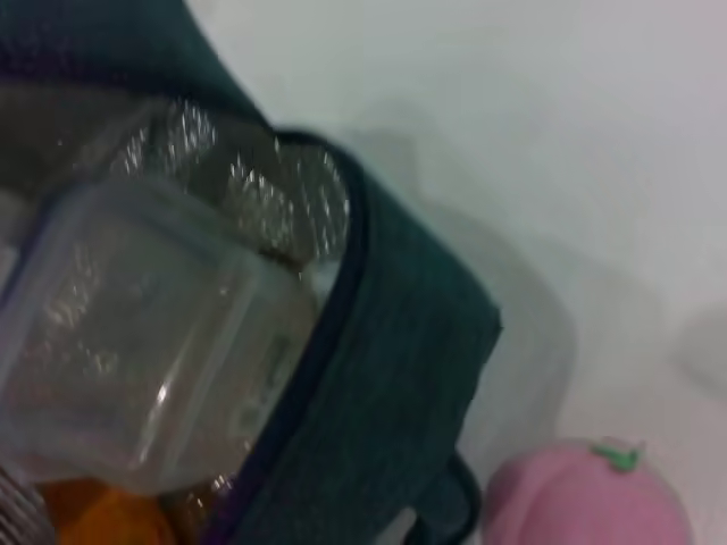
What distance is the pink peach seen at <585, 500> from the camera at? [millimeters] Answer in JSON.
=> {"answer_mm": 207}
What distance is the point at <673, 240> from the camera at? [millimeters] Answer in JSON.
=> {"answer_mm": 279}
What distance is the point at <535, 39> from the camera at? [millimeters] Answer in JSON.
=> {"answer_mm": 345}
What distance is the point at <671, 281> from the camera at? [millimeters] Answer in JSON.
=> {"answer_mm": 271}
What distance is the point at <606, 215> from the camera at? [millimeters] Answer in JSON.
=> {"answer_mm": 292}
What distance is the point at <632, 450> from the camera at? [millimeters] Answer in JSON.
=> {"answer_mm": 247}
